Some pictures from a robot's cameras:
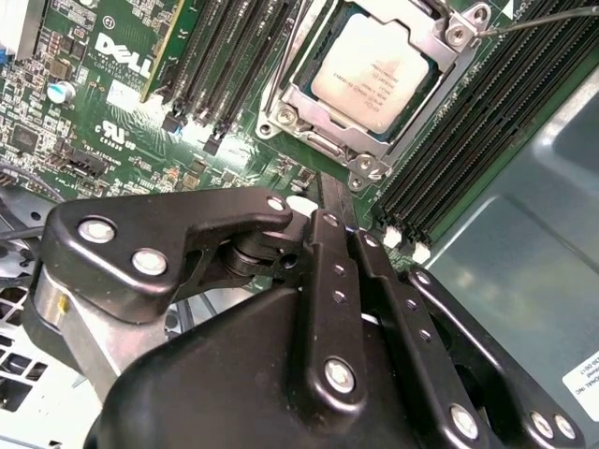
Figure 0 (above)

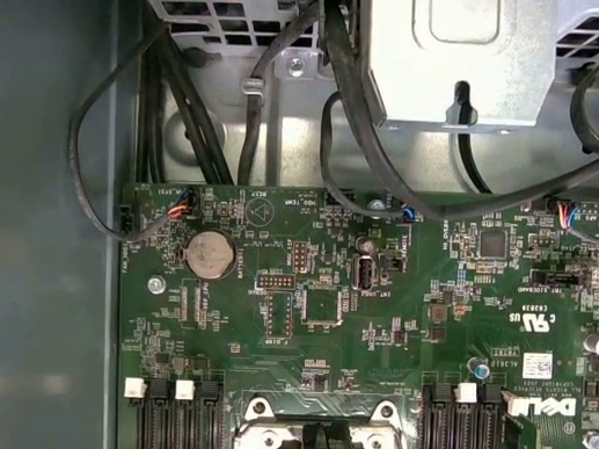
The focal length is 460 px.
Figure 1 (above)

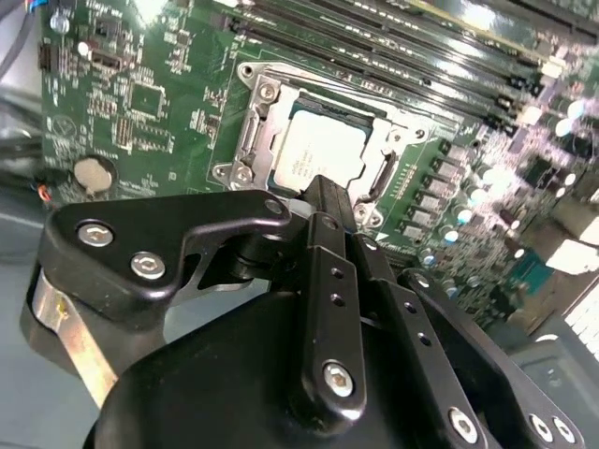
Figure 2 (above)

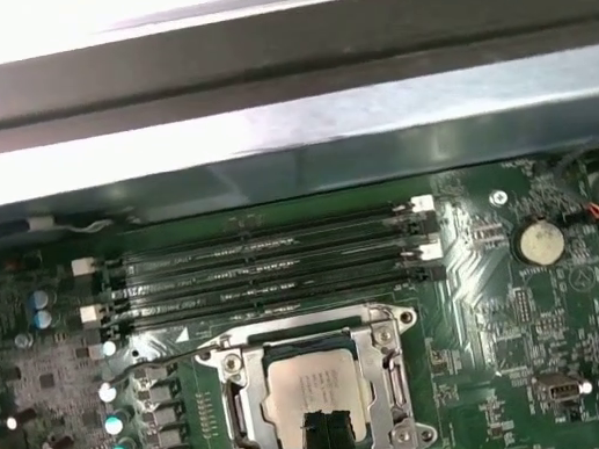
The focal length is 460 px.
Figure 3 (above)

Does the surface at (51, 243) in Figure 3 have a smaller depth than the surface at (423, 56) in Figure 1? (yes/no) No
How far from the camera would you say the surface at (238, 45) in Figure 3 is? ~2.4 inches
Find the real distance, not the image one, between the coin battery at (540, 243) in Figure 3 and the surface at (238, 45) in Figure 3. ~7.4 inches
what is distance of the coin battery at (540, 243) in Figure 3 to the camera ~8.1 inches
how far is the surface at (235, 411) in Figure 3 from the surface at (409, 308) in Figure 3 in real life ~3.6 inches
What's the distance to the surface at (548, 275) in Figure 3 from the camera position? ~8.3 inches
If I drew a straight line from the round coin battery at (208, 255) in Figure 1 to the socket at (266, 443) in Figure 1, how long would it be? ~3.3 inches
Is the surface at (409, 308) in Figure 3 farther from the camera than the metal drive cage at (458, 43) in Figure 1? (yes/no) Yes
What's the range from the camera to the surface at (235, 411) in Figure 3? ~8.0 inches
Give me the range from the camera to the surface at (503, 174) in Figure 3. ~8.4 inches
